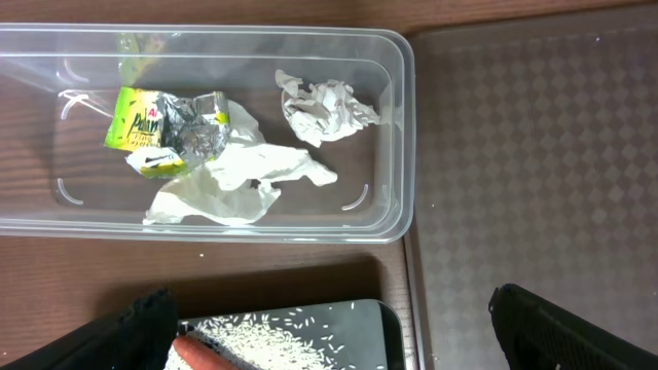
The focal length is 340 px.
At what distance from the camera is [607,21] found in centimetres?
30.0

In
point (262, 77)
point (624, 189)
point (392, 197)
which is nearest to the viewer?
point (392, 197)

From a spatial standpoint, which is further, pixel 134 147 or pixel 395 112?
pixel 134 147

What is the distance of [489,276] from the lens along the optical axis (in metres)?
0.29

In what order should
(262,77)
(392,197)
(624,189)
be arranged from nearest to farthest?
(392,197)
(262,77)
(624,189)

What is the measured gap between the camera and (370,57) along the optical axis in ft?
0.75

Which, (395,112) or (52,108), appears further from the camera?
(52,108)

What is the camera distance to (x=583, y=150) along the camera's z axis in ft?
0.97

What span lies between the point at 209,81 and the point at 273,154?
9.2cm

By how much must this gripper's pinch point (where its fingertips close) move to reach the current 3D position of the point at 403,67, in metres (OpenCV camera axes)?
(0.045, -0.107, 0.111)

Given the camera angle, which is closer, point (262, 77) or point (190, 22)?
point (262, 77)

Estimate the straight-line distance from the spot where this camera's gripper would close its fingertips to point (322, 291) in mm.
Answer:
211

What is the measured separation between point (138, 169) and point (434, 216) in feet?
0.77

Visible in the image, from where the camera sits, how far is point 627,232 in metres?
0.29

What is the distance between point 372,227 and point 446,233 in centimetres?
11.5

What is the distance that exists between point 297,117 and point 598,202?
0.28m

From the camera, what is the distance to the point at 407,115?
206 mm

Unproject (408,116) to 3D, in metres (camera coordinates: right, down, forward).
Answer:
(0.047, -0.042, 0.206)

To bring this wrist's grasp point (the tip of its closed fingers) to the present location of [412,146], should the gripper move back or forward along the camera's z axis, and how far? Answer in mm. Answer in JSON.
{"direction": "forward", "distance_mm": 109}

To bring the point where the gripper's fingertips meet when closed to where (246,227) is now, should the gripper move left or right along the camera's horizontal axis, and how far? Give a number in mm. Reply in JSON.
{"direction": "left", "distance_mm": 59}

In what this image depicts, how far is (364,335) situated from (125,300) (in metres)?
0.22

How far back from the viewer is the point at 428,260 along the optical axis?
29.5cm

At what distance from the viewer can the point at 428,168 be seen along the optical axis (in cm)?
29.9

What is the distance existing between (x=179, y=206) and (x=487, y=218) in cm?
25.2

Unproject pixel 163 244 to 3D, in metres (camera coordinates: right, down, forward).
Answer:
(-0.151, 0.053, 0.301)

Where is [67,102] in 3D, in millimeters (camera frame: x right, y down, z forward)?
(-246, -78, 308)

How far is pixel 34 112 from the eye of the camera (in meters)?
0.31
